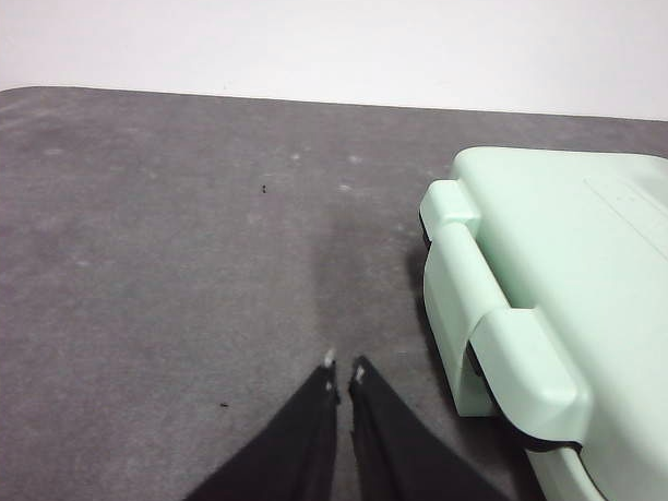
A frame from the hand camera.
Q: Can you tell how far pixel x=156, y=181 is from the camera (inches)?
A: Approximately 17.9 inches.
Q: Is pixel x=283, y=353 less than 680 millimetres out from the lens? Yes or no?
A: Yes.
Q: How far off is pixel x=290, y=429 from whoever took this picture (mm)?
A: Pixel x=290, y=429 sits about 86 millimetres away.
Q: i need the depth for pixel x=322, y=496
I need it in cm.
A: I'd say 9.7 centimetres.
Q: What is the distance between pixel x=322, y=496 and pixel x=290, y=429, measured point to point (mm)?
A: Roughly 21 millimetres in a straight line.
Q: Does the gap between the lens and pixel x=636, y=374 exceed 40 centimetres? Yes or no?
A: No.
